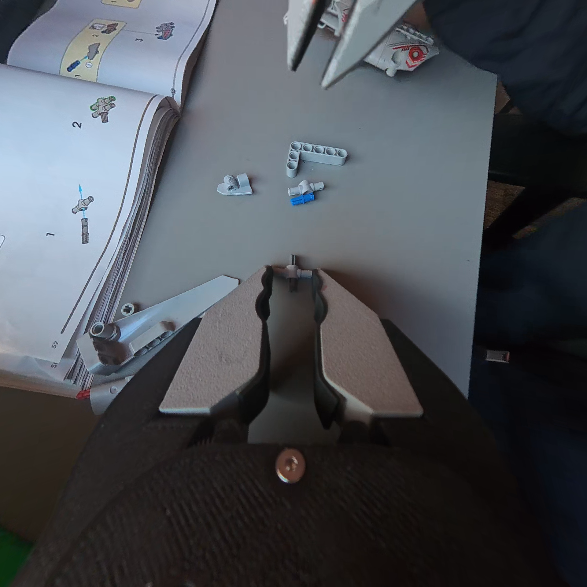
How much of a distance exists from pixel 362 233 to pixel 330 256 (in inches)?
1.10

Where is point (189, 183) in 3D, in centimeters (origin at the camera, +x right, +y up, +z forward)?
(-7.1, 7.5, 16.8)

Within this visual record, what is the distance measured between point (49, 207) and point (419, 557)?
0.225 meters

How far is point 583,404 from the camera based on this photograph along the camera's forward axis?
0.450 ft

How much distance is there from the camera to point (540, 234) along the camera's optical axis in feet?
0.653

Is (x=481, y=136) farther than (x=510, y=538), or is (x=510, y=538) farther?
(x=481, y=136)

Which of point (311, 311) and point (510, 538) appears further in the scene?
point (311, 311)

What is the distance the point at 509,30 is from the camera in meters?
0.184

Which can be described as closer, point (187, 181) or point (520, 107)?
point (187, 181)

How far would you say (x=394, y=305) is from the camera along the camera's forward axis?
153mm

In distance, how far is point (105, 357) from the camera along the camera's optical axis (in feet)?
0.427

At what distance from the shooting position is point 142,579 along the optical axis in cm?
3.7

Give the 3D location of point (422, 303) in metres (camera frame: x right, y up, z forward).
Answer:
(0.081, -0.006, 0.154)

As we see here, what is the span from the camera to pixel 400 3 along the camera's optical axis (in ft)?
0.318

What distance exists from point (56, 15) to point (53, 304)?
0.786 ft

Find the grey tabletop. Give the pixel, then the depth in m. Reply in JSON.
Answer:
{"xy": [396, 254], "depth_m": 0.161}

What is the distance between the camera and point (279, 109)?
0.186 m

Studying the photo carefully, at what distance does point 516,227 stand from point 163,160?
0.510 meters
